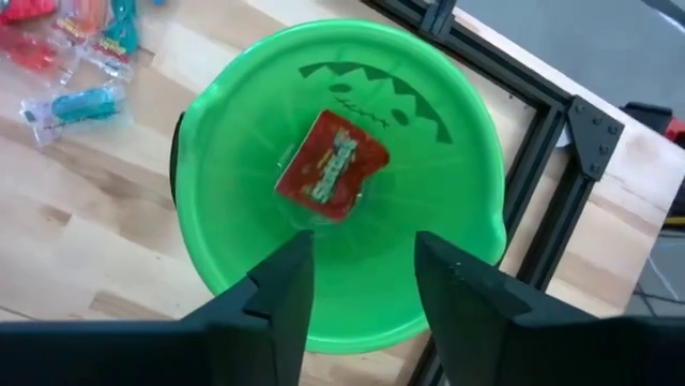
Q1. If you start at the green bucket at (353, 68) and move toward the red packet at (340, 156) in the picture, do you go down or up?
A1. down

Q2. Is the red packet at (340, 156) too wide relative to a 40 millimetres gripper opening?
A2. yes

